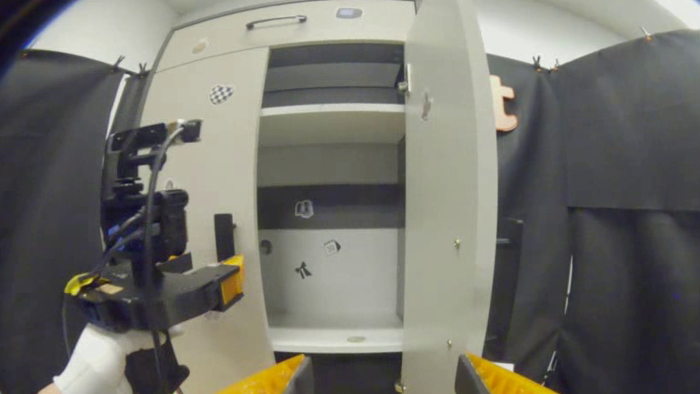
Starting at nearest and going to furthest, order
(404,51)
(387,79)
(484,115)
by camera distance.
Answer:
(484,115) → (404,51) → (387,79)

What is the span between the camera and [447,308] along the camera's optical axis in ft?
0.542

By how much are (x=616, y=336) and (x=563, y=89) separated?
2.171ft

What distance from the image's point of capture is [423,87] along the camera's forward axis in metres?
0.248

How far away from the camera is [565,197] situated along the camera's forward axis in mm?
514

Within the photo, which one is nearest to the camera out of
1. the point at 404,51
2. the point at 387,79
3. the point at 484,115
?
the point at 484,115

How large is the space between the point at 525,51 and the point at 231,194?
827mm

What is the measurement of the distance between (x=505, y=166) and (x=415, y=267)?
14.40 inches

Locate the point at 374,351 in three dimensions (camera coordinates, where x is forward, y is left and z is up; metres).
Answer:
(0.335, -0.029, -0.233)

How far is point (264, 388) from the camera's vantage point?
0.094 metres

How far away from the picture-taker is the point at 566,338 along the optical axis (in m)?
0.490

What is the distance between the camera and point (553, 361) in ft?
1.695

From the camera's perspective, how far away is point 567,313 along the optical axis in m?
0.510

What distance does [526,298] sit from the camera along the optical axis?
0.507m

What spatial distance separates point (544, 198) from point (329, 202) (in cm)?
44.8

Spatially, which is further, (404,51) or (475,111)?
(404,51)

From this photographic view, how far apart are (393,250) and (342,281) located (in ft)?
0.421

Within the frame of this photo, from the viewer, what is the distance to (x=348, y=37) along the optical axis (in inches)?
13.37

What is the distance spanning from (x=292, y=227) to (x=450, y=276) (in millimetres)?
447

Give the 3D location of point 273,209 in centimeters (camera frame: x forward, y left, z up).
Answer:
(57.4, 15.6, -2.5)

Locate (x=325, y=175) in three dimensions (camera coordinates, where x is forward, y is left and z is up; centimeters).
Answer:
(57.2, 4.8, 5.0)

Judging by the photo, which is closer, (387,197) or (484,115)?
(484,115)

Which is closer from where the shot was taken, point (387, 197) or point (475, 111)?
point (475, 111)
